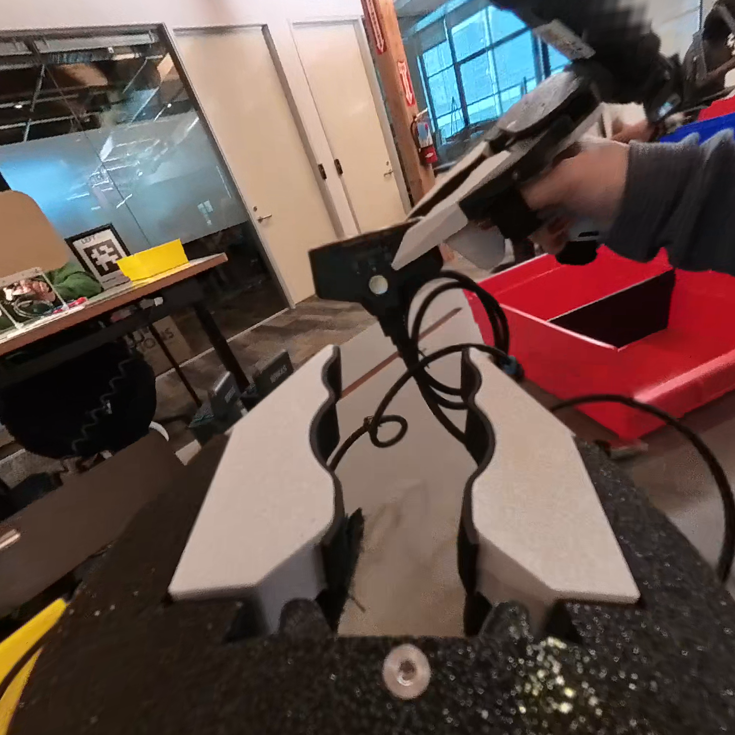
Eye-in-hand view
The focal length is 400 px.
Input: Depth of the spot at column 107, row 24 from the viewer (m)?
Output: 3.31 meters
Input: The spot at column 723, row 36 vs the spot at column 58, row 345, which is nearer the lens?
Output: The spot at column 58, row 345
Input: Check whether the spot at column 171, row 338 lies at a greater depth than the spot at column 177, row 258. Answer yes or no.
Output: Yes
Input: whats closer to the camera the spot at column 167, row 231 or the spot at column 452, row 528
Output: The spot at column 452, row 528
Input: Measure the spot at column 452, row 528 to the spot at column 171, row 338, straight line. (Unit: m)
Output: 4.05 meters
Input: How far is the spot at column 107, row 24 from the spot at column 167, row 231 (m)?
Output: 1.41 meters
